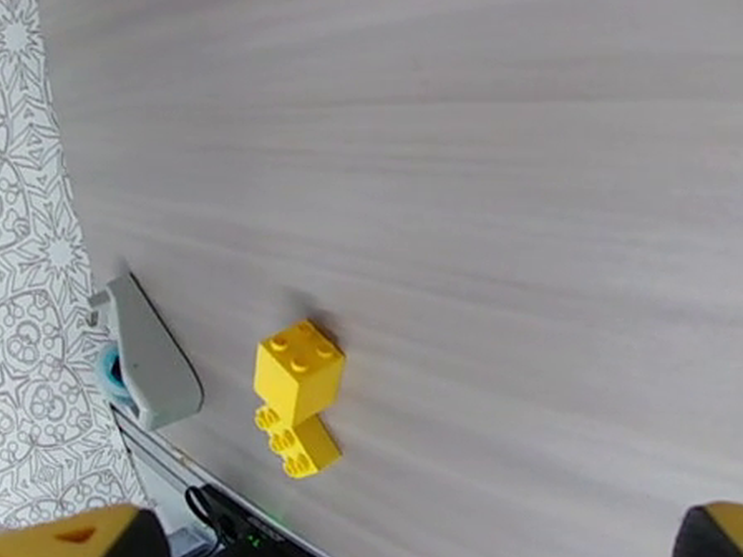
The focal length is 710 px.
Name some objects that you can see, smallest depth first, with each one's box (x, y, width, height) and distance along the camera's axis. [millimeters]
yellow toy brick: [254, 320, 91, 106], 330 mm
yellow toy brick: [255, 406, 85, 73], 369 mm

